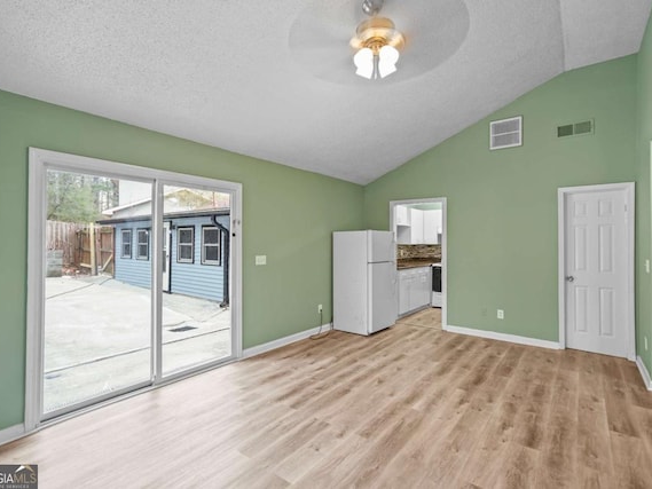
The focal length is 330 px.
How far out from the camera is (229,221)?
395cm

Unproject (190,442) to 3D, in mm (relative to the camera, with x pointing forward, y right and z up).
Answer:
(2338, -943, -1385)

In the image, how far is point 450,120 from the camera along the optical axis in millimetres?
4605

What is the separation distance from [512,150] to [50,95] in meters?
5.10

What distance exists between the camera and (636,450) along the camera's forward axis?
7.14ft

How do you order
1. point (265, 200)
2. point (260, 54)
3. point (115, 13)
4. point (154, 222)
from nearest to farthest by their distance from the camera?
1. point (115, 13)
2. point (260, 54)
3. point (154, 222)
4. point (265, 200)

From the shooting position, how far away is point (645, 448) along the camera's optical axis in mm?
2196

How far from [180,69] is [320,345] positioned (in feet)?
11.6

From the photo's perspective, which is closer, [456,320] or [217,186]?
[217,186]

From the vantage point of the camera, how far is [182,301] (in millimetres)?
3598

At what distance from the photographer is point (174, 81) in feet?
8.81

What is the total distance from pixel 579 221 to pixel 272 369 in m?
4.21

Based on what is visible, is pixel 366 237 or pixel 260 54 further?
pixel 366 237

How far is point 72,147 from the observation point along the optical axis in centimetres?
271

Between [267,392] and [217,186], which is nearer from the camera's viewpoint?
[267,392]

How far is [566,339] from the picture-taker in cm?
427

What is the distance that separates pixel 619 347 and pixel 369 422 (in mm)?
3475

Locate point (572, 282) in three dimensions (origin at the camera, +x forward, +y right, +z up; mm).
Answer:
(4238, 3183, -488)

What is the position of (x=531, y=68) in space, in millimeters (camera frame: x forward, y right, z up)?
(3879, 2421, 2080)

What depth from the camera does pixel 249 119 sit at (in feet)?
11.2

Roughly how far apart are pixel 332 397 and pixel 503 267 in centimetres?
317

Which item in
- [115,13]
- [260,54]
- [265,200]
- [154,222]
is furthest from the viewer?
[265,200]

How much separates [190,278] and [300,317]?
5.79 feet
